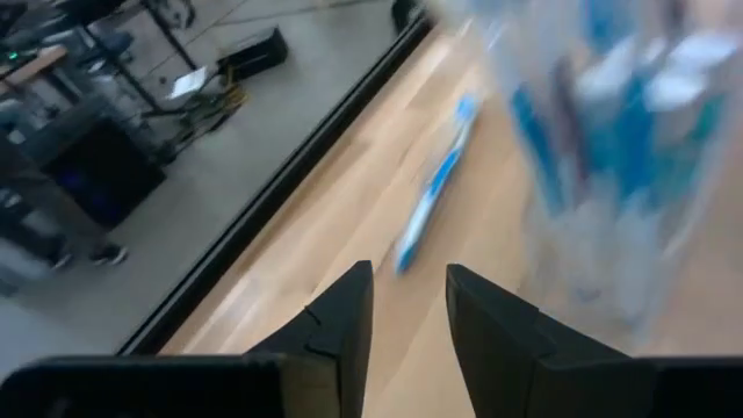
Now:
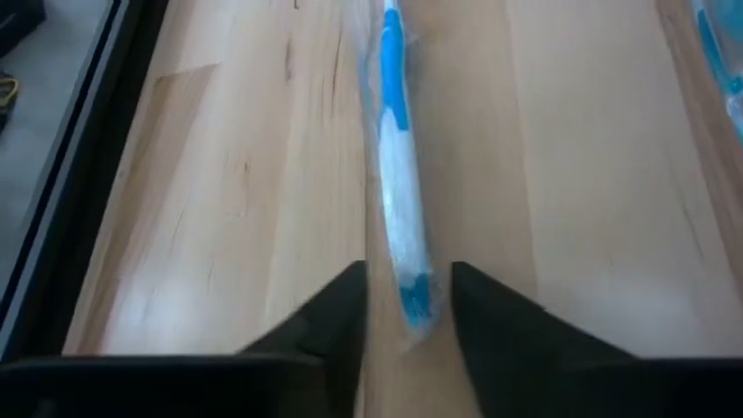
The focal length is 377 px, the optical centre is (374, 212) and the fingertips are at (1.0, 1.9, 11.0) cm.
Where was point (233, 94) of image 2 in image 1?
[372, 161]
